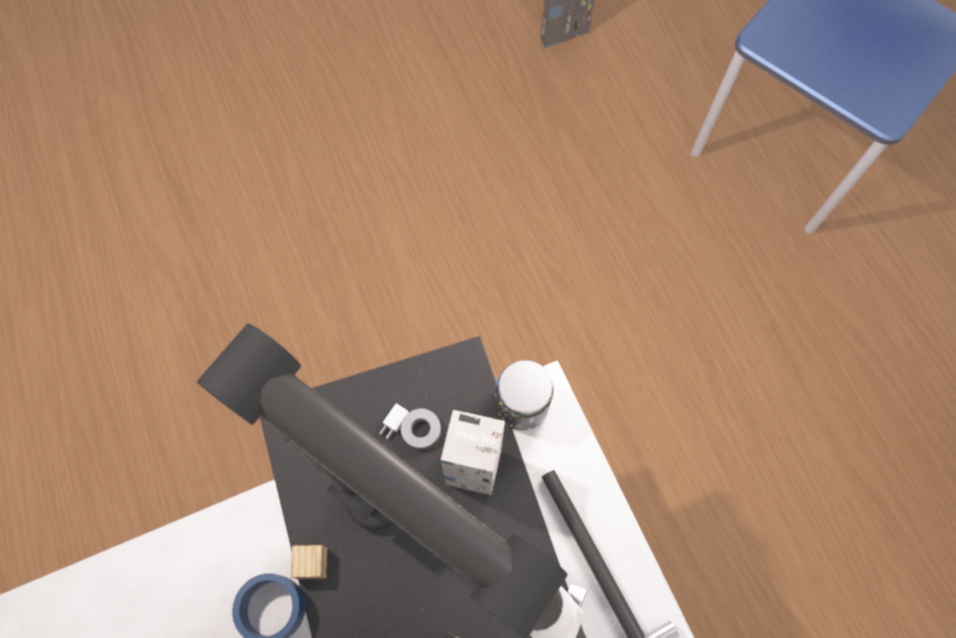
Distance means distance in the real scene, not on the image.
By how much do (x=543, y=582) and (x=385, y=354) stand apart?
4.387 ft

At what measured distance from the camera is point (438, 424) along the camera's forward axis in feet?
4.161

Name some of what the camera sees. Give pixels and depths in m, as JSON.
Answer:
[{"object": "jar", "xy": [523, 395], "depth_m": 1.194}, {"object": "cube", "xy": [309, 562], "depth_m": 1.167}]

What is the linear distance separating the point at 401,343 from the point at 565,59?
1018mm

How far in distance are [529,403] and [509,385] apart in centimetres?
4.1

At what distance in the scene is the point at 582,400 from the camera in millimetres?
2014

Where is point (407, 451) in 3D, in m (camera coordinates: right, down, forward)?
(-0.112, 0.211, 1.272)

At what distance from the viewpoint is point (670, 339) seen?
2073 millimetres

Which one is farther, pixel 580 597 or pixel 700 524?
pixel 700 524

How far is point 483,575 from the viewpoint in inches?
30.18

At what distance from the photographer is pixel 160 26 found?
244.4cm

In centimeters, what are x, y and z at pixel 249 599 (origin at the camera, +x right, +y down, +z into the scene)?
(-34.1, 41.8, 118.5)

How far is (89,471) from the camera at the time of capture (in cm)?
194.9

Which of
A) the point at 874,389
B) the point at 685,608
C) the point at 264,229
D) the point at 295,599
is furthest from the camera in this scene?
the point at 264,229

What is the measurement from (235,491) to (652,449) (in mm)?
1027

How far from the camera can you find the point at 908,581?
1855 mm

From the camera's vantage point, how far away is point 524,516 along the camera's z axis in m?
1.234

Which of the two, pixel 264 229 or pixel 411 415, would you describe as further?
pixel 264 229
